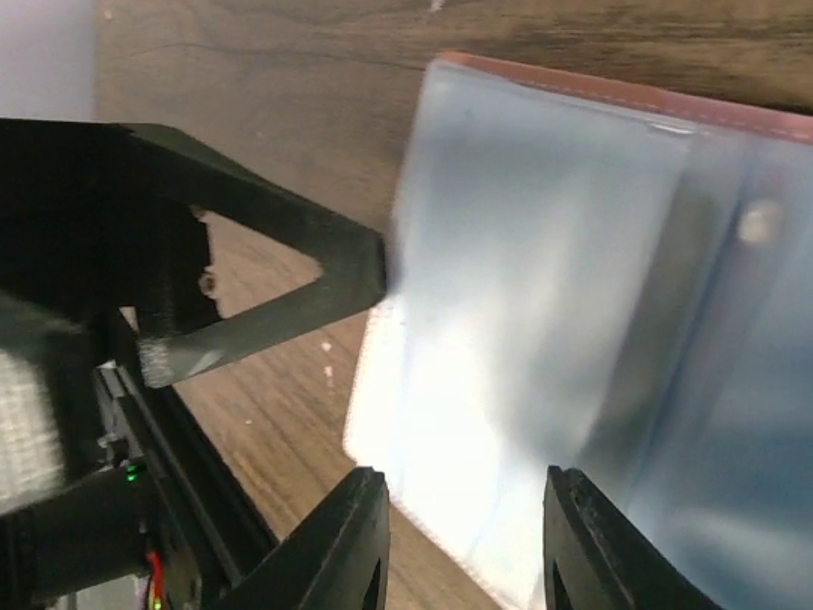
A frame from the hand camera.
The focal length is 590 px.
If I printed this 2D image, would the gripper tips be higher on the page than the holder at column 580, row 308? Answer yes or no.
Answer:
No.
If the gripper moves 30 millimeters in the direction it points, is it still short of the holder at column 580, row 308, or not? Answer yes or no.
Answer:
No
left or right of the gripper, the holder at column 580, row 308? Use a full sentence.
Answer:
The lateral correction needed for the holder at column 580, row 308 is to the right.
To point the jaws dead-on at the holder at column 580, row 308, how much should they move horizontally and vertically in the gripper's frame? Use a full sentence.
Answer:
The in-plane displacement from the gripper axis to the holder at column 580, row 308 amounts to 19 millimeters to the right and 28 millimeters up.
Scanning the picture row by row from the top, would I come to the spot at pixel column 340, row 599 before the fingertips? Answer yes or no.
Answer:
No.
